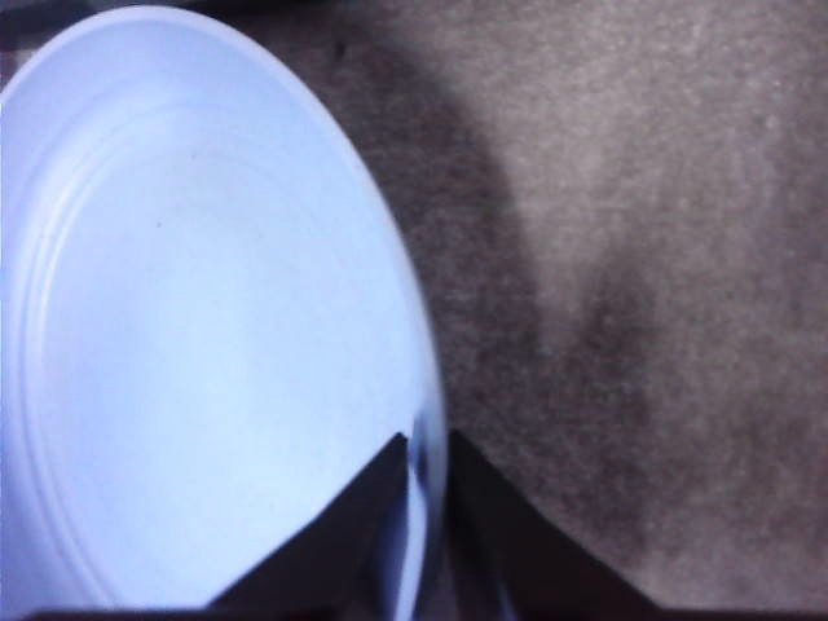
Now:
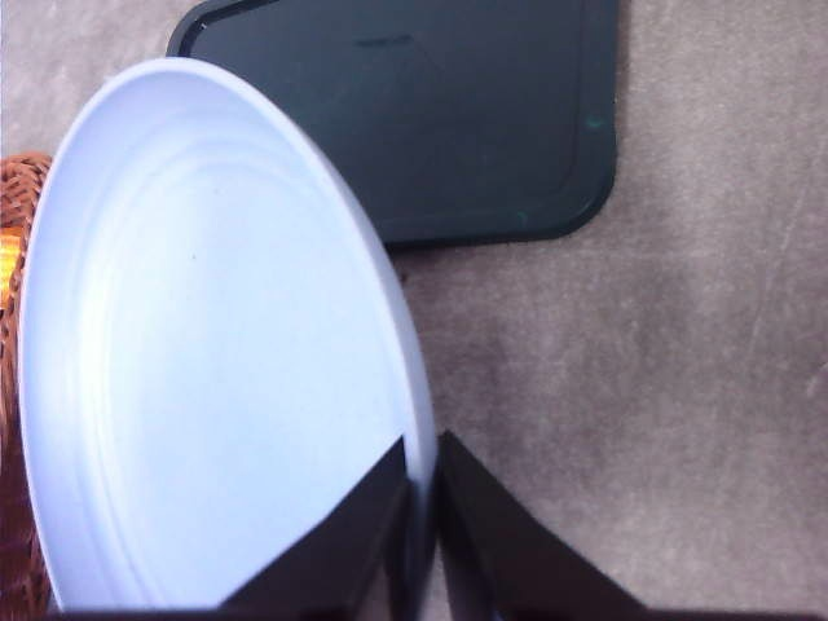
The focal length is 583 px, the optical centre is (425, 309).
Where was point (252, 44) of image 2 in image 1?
out of view
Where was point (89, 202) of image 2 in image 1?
out of view
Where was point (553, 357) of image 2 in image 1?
[599, 193]
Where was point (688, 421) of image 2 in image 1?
out of view
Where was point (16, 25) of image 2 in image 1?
out of view
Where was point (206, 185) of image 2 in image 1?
out of view
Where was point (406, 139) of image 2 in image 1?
out of view
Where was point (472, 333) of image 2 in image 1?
[455, 148]
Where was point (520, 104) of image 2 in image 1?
out of view
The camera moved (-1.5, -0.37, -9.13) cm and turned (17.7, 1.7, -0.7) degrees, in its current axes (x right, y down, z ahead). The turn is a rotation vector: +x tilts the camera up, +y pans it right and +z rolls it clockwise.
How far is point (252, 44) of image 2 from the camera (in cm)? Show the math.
Same point in image 1: out of view, so can't triangulate
Depth by eye ~ 32.0 cm
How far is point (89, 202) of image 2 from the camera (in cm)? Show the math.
Same point in image 1: out of view, so can't triangulate
Depth by eye ~ 19.9 cm
